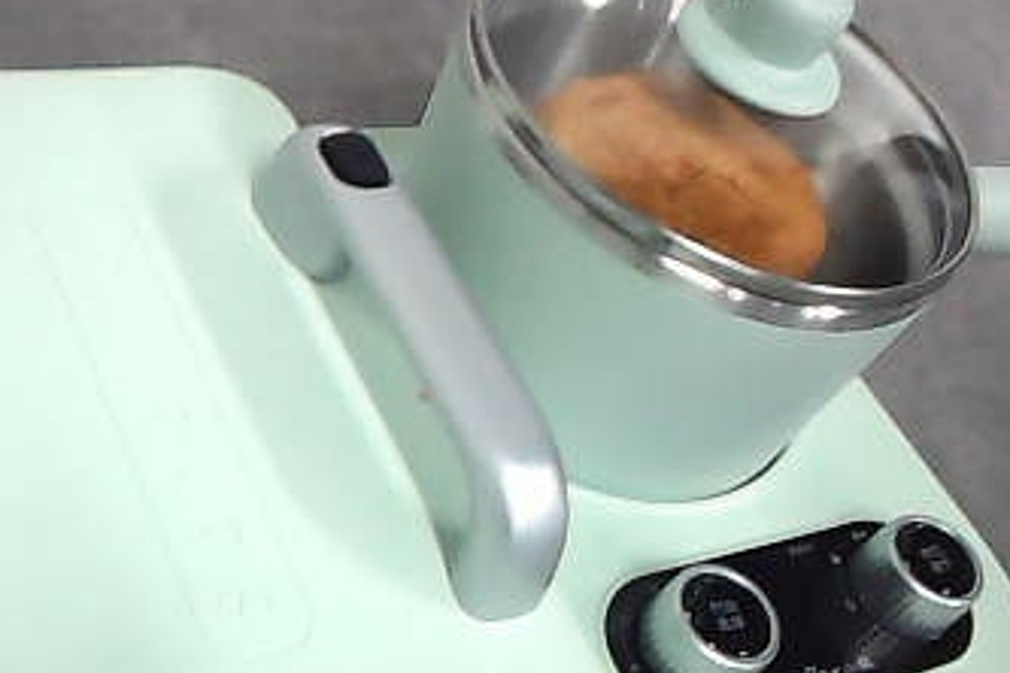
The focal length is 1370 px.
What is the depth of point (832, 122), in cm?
44.6
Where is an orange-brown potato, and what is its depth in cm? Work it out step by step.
Location: (680, 168)
Edge pixels: (563, 89), (826, 239)
Size in pixels = √((826 - 563)² + (239 - 89)²) = 303 px
Physical size ≈ 8.6 cm
Depth = focal length · physical size / size in pixels = 1370 · 8.6 / 303 = 38.9 cm
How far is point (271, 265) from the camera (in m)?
0.38
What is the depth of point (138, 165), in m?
0.39
